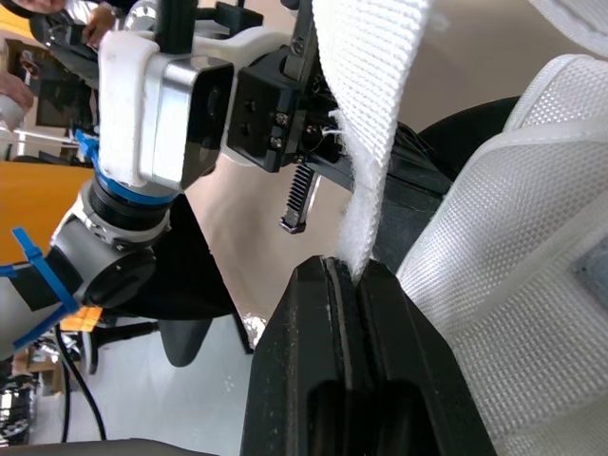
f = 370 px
Out of the strap at 370,94 and the spot at 142,39, closest to the camera is the strap at 370,94.
Of the spot at 97,188 and the spot at 522,418, the one in front from the camera's view is the spot at 522,418.
The spot at 420,342 sits 2.5 in from the camera.
Of the two, the spot at 520,371 and the spot at 249,304, the one nearest the camera is the spot at 520,371.
From where the picture was taken, the spot at 576,151 is about 3.7 in away.
The estimated distance from the spot at 420,342 to the strap at 370,94 is 1.8 in.
